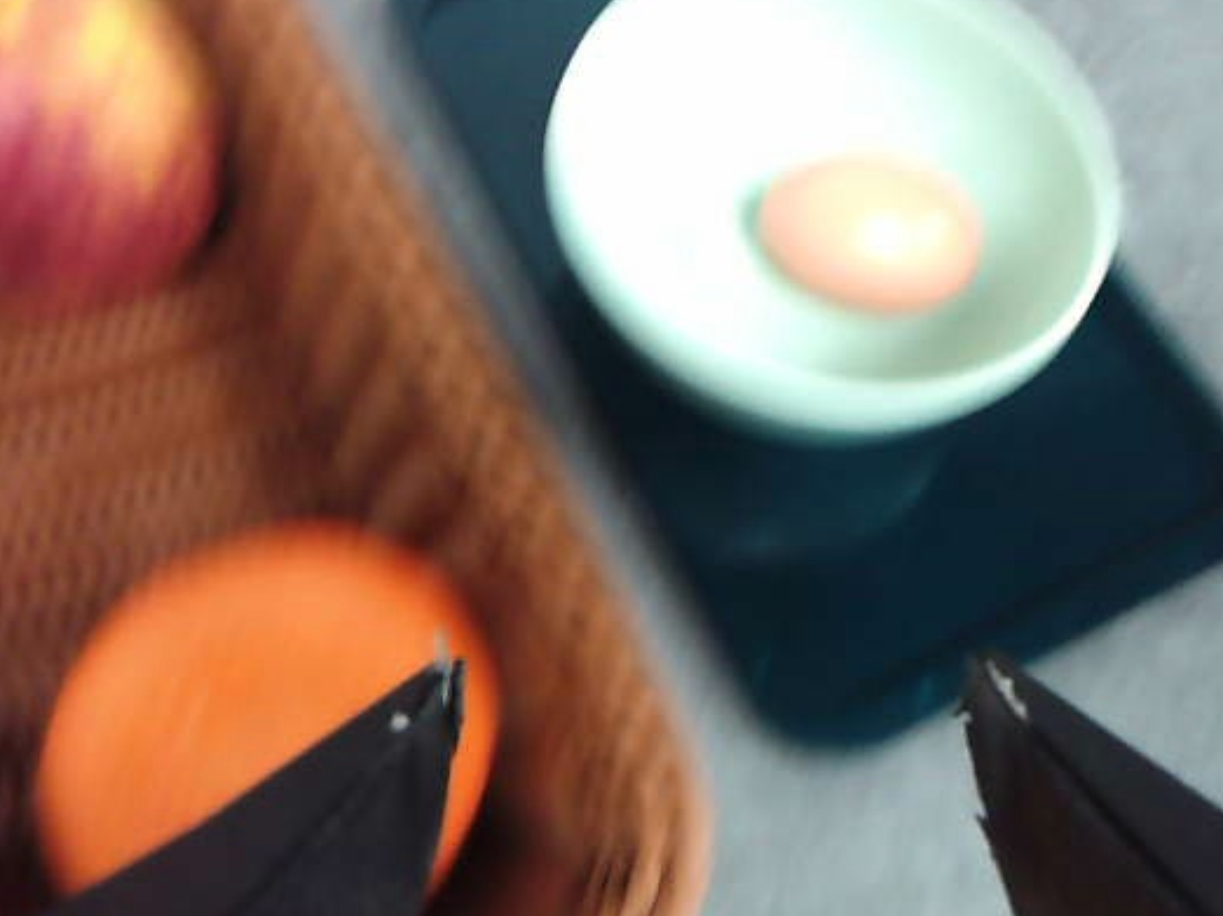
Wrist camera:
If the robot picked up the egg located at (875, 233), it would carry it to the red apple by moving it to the left in the frame.
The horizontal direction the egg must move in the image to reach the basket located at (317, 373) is left.
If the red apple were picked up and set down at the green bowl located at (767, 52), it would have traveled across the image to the right.
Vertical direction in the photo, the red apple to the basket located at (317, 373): down.
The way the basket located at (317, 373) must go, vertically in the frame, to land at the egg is up.
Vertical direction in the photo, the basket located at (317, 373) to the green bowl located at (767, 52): up.
